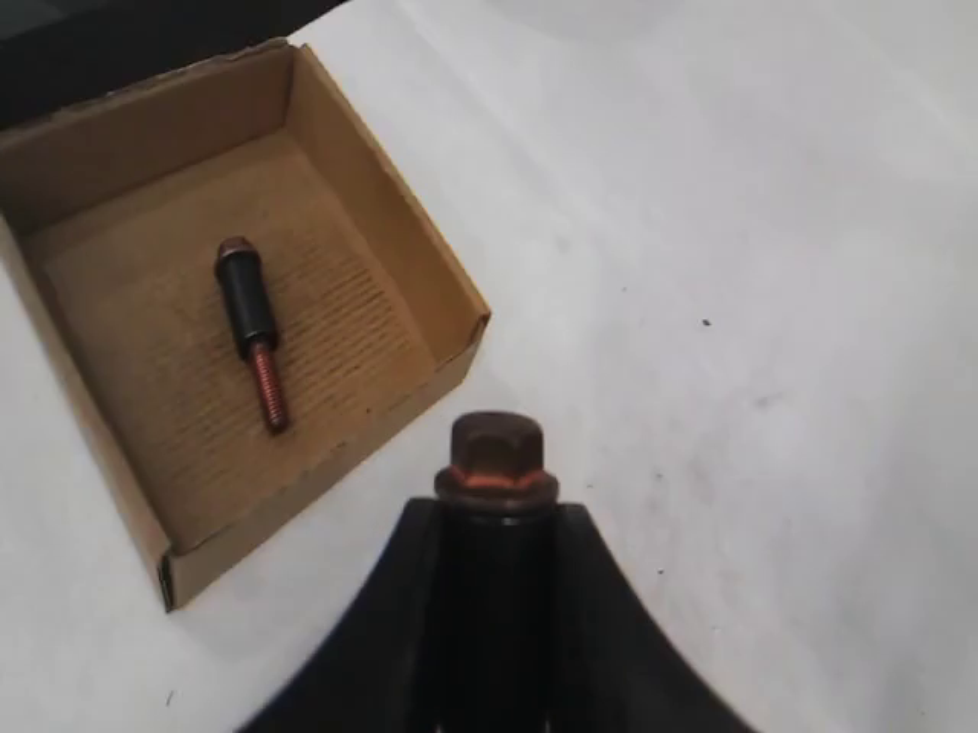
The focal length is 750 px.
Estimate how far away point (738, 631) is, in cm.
28.5
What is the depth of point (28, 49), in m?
0.341
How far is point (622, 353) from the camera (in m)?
0.342
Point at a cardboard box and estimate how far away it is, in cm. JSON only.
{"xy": [124, 190], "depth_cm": 31.2}
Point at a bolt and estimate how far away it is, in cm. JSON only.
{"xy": [239, 263], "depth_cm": 29.1}
